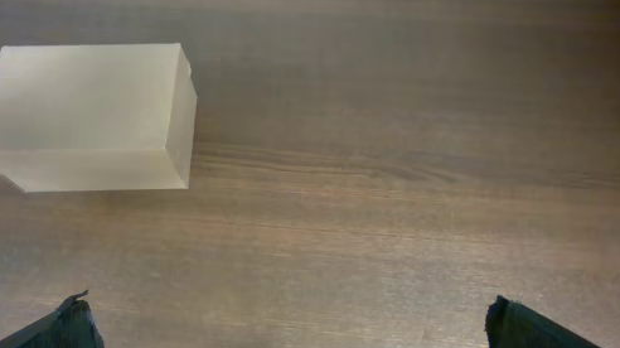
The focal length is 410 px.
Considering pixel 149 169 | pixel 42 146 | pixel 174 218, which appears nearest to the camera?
pixel 42 146

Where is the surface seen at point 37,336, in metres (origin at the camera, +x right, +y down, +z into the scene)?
(-0.050, 0.030, 0.073)

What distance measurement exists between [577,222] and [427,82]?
0.251m

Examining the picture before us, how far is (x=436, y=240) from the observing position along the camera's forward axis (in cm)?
46.4

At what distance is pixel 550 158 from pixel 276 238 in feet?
1.170

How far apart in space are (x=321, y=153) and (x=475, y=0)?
1.233 ft

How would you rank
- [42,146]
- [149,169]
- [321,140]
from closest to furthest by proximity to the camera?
1. [42,146]
2. [149,169]
3. [321,140]

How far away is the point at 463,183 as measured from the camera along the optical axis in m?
0.498

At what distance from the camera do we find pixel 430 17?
2.054ft

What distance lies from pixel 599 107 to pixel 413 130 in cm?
26.2

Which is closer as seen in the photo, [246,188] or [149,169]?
[149,169]

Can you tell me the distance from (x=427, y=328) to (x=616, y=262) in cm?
23.3

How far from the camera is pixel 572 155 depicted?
52.3 centimetres

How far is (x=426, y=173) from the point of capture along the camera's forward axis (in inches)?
19.77

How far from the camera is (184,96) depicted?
1.520ft

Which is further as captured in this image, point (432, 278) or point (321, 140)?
point (321, 140)

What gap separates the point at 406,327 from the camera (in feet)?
1.377

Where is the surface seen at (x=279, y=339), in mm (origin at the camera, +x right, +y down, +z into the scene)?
(-31, 166, 409)

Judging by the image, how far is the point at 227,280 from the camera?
0.433m

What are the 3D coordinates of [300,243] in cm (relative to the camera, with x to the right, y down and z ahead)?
(-1.1, 7.8, 45.5)

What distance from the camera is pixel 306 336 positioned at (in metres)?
0.411

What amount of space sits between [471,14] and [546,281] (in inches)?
16.00

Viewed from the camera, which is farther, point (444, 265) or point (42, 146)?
point (444, 265)
